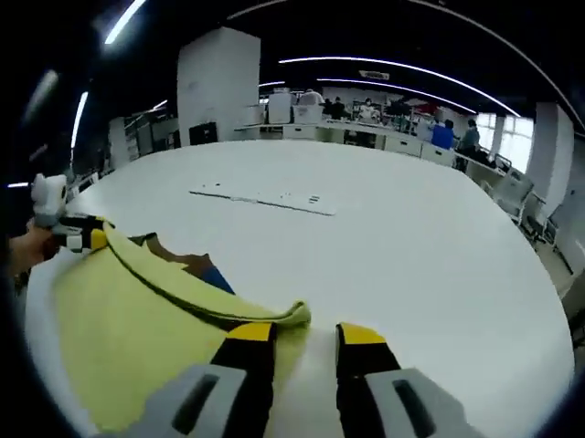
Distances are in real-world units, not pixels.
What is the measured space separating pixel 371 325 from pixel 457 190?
0.48 m

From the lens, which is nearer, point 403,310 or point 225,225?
point 403,310

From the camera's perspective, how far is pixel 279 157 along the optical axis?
1.734 feet

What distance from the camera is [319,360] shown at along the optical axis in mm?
102

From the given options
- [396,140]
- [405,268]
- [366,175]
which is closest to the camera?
[405,268]

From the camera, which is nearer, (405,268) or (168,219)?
(405,268)

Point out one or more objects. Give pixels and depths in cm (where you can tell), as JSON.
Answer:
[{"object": "flat white strip", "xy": [265, 197], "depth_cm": 29.3}, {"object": "garment", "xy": [137, 319]}]

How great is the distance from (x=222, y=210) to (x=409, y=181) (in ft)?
1.31

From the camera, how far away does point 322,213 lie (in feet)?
0.83

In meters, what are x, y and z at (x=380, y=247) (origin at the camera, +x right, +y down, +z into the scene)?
(0.083, 0.015, 0.194)

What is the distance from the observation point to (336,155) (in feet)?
1.82

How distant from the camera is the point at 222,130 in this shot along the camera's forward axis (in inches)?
86.41

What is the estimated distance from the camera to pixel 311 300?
0.14 m

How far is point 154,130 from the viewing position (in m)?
3.76

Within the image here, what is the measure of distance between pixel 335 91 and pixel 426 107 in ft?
9.33

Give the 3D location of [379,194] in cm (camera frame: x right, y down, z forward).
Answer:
(13.3, -6.7, 31.0)

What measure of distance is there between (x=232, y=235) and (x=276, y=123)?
2186 millimetres

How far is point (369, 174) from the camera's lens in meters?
0.40
